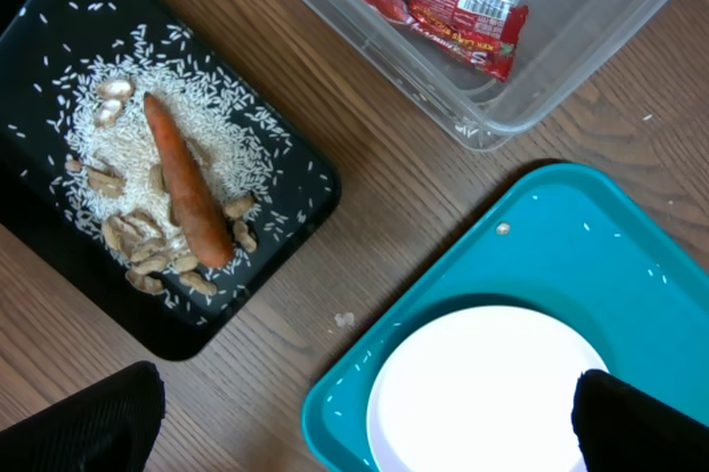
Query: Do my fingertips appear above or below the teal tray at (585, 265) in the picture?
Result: The fingertips appear below the teal tray at (585, 265) in the picture.
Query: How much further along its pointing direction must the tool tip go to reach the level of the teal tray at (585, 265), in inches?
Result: The forward offset of the teal tray at (585, 265) from the gripper's fingertips along the approach axis is 8 inches.
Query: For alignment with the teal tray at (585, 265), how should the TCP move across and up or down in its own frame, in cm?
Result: In gripper coordinates, pointing the fingers straight at the teal tray at (585, 265) calls for a shift of 16 centimetres to the right and 9 centimetres down.
